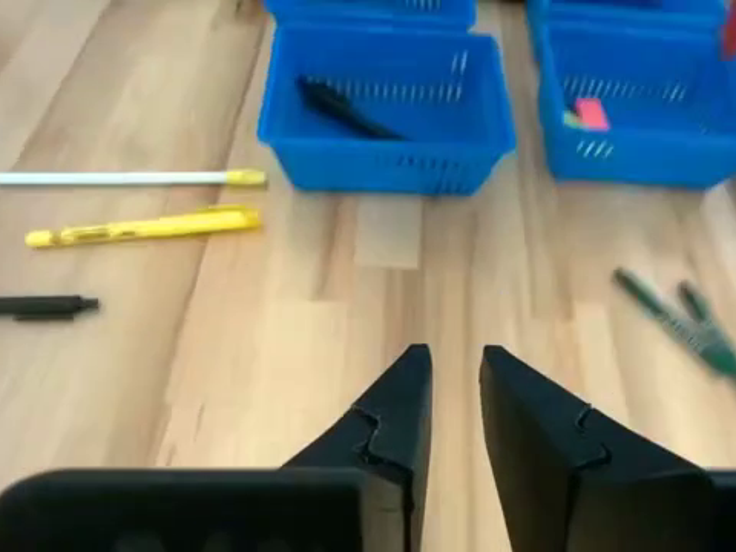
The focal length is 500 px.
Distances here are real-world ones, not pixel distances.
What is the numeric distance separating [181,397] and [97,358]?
5.4 cm

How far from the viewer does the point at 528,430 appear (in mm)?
74

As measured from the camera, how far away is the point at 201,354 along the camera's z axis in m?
0.284

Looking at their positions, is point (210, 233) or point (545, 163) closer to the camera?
point (210, 233)

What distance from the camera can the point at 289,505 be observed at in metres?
0.036

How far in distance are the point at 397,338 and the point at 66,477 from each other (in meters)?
0.256

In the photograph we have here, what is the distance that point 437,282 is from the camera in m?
0.308

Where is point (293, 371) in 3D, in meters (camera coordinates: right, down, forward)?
(-0.040, 0.053, 0.279)

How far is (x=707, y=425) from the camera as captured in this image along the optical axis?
261 millimetres

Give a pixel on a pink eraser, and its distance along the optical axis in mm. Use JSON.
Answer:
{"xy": [588, 112], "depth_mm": 377}

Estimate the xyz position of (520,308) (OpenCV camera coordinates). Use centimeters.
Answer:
(9.4, 2.0, 29.9)

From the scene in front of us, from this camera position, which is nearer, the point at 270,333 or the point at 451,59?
the point at 270,333

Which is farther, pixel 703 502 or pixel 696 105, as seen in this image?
pixel 696 105

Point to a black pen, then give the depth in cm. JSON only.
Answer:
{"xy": [344, 105], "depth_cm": 36.0}

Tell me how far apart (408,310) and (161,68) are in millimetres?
283

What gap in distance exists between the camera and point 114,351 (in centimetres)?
28.5

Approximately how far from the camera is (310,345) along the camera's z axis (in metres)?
0.287

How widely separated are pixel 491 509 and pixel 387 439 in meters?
0.209

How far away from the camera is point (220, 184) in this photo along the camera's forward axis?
0.346 meters
